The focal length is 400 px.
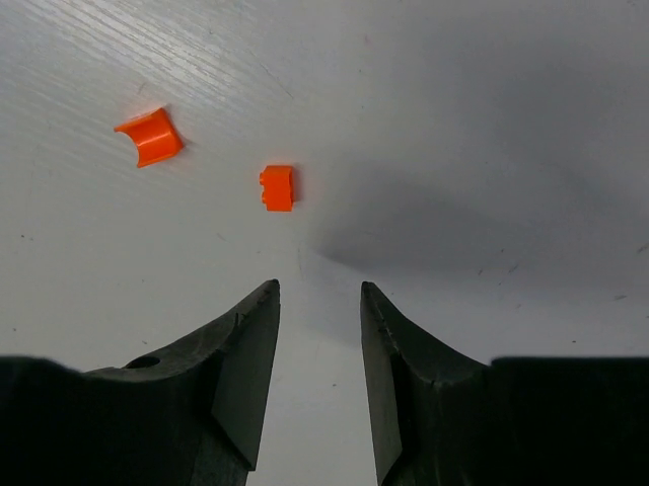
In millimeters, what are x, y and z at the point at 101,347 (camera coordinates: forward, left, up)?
(220, 129, -60)

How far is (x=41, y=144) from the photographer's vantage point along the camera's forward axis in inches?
5.98

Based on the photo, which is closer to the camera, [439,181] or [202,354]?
[202,354]

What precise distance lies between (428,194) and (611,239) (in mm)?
77

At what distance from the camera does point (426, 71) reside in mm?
128

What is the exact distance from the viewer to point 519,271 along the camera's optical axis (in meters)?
0.171

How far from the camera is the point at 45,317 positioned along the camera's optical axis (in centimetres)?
21.0

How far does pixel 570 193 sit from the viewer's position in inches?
5.85

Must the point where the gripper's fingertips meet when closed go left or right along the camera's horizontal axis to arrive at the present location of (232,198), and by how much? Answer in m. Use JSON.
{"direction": "left", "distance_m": 0.035}

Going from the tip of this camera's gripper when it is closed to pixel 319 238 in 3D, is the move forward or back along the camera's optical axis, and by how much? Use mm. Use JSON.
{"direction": "forward", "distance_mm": 19}

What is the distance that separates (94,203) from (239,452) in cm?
12.6

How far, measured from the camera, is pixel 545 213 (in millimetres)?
154

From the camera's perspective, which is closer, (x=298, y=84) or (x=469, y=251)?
(x=298, y=84)

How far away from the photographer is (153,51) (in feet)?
0.426

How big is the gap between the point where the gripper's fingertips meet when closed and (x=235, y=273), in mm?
51

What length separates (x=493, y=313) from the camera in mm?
185

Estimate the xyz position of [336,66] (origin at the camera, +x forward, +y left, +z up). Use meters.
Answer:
(0.129, -0.001, 0.057)

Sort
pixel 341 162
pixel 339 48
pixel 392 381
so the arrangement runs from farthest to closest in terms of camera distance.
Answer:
1. pixel 341 162
2. pixel 339 48
3. pixel 392 381

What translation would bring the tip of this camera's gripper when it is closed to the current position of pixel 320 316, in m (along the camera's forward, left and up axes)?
(0.045, 0.000, -0.018)

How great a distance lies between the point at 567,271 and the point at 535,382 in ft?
0.525

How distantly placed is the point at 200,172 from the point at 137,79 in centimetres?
3.8

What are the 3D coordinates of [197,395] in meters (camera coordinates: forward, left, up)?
(0.064, 0.022, -0.025)

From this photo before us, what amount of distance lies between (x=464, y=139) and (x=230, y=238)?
102 millimetres

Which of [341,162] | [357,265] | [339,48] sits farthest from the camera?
[357,265]

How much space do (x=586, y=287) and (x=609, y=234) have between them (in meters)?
0.028

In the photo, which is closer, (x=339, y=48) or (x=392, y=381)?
(x=392, y=381)

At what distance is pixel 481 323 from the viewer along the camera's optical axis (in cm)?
19.0
